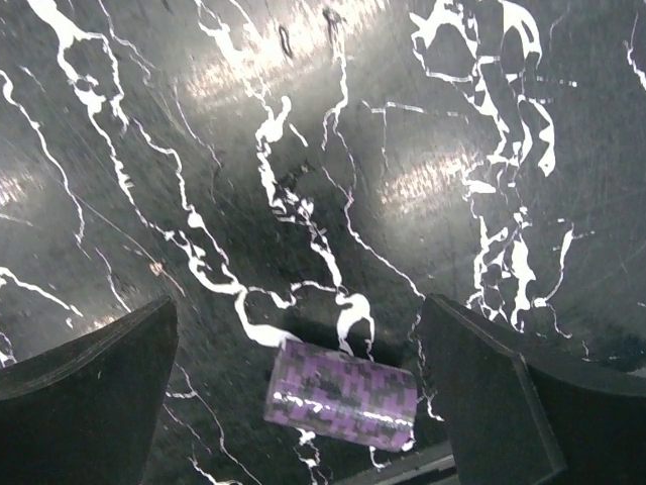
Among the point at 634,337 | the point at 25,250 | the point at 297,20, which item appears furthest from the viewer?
the point at 634,337

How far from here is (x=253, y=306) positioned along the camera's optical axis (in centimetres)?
22.3

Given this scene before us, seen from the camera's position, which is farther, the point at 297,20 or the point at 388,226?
the point at 388,226

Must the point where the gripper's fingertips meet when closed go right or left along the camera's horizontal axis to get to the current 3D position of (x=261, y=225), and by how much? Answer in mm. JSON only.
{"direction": "left", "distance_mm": 22}

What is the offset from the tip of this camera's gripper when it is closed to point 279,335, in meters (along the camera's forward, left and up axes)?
(0.080, 0.016, -0.029)

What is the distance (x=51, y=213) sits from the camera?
20.4 cm

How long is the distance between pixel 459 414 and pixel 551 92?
0.517 feet

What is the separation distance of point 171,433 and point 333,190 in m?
0.165

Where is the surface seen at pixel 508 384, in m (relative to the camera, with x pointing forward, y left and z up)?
(0.088, -0.037, -0.028)

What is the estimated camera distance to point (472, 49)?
7.65 inches

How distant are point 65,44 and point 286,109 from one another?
0.099m

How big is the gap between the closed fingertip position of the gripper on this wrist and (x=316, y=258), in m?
0.070

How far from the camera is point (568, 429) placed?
6.8 centimetres

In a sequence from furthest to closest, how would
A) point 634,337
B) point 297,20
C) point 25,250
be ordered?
1. point 634,337
2. point 25,250
3. point 297,20

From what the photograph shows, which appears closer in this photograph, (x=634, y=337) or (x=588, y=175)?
(x=588, y=175)

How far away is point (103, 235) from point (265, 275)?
81mm

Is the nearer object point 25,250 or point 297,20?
point 297,20

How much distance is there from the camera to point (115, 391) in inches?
3.81

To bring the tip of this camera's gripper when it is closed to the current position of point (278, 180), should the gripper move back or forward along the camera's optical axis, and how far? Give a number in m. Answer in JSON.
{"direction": "forward", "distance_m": 0.057}

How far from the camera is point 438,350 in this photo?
0.133 meters

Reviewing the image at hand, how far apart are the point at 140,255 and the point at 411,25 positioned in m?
0.164

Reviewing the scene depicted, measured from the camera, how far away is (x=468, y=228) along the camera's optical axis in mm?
218

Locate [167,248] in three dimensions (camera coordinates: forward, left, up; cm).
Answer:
(21.2, 7.7, -0.3)

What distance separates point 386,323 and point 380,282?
0.94 inches

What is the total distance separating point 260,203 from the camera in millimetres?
208

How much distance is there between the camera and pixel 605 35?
7.72 inches

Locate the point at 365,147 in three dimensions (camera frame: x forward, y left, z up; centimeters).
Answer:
(20.4, -2.0, 4.4)
